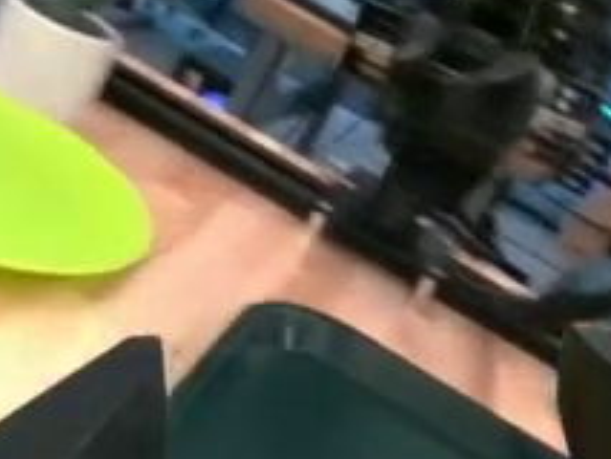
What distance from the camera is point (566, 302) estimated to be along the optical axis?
31.74 inches

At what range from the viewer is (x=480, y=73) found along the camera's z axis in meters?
0.59

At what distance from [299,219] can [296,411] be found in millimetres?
331

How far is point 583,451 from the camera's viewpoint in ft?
0.33

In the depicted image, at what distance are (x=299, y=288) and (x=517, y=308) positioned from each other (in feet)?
0.75

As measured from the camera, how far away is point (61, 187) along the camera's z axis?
613mm

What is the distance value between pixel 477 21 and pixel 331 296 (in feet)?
0.75

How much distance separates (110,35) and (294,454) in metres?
0.43

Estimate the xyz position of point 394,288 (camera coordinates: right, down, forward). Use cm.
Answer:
(7.4, 4.9, 79.3)

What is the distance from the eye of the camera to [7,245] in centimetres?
50.9

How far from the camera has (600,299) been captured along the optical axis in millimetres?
794

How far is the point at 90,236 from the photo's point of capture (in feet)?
1.86

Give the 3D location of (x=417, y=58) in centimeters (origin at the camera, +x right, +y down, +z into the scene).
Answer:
(7.0, -10.9, 59.2)

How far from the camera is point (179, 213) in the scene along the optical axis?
70.1 centimetres

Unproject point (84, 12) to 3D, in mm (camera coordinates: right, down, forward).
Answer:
(-180, -176, 744)

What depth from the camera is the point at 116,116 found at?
84.1cm

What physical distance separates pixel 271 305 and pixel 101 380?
1.603 feet
